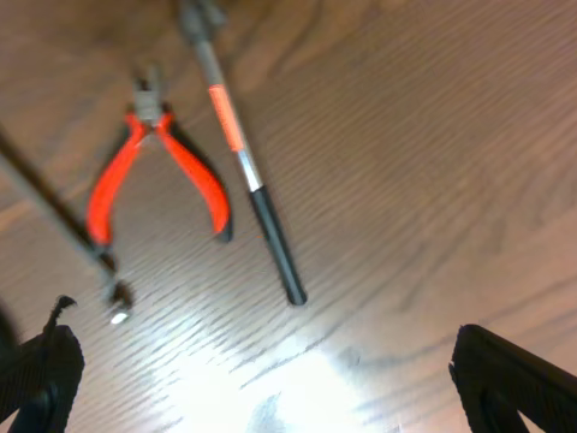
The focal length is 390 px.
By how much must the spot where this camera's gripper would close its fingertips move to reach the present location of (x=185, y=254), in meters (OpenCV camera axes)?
(-0.057, -0.011, 0.141)

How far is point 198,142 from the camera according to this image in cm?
22.4

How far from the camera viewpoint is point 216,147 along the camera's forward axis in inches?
8.92

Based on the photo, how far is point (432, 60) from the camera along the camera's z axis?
0.242 metres

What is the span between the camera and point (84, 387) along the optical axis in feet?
0.785

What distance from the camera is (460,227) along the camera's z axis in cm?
26.9

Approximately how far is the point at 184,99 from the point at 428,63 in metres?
0.149

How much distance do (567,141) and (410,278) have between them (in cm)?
14.0

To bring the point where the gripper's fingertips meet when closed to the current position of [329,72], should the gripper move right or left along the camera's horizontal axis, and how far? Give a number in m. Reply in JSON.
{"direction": "right", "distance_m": 0.031}

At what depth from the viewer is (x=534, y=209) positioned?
0.277 m

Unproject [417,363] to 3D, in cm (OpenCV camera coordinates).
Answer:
(9.2, 10.5, 28.5)

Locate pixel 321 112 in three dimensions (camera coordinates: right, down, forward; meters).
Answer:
(0.019, -0.062, 0.235)

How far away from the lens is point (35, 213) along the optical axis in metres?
0.213

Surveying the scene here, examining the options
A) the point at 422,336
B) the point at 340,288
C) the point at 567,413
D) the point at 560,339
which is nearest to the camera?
the point at 567,413

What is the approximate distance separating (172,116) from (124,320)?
128mm

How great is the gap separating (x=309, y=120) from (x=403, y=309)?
0.471 feet

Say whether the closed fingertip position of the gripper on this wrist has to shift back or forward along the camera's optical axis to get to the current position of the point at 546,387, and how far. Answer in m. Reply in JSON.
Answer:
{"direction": "back", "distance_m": 0.026}

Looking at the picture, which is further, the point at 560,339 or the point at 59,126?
the point at 560,339

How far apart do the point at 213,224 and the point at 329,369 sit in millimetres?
131

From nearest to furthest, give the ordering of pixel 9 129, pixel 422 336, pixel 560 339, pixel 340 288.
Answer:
pixel 9 129 < pixel 340 288 < pixel 422 336 < pixel 560 339

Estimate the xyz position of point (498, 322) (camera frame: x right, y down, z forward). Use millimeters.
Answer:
(151, 77, 291)

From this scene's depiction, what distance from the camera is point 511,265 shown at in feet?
0.929

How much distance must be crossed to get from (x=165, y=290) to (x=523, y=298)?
0.252 meters

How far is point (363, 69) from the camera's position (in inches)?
9.24

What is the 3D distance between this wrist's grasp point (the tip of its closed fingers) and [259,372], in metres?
0.181

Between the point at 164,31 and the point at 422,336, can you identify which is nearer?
the point at 164,31
